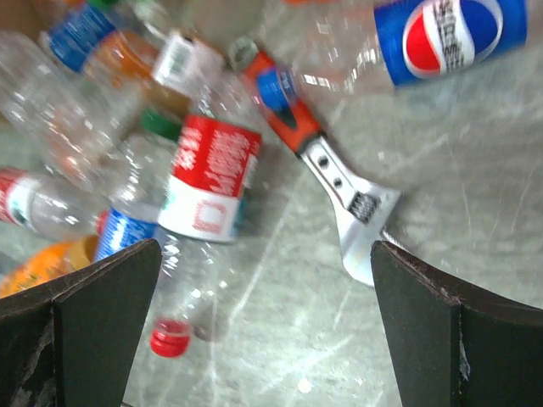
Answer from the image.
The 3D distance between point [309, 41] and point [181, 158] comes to 13 cm.
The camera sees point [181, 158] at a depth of 28 cm.
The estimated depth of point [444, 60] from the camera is 22 cm.
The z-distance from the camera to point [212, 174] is 27 cm.
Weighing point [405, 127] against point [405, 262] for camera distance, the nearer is point [405, 262].
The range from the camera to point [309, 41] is 26 cm.
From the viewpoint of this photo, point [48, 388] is 8 cm away.
